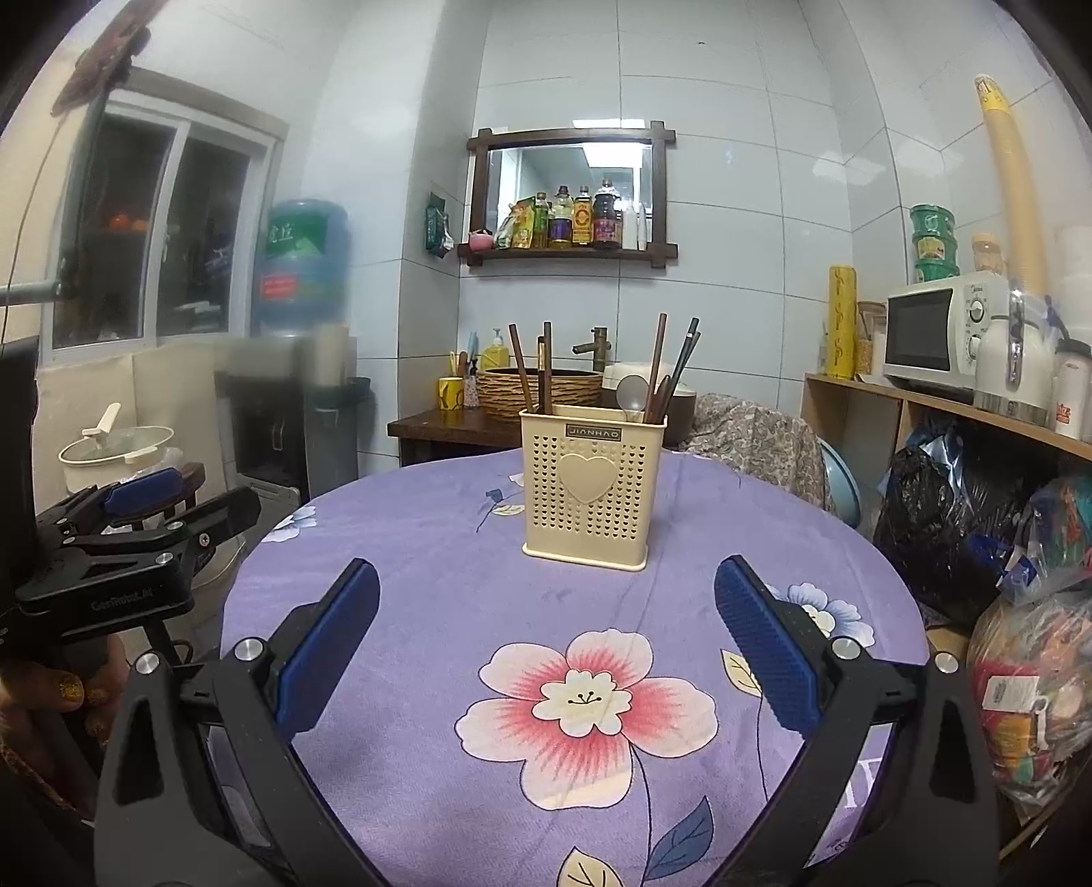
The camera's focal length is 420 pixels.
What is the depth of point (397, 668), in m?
0.259
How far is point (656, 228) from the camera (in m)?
1.267
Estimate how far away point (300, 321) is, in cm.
100.2
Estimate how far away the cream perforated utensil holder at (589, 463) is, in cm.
41.7
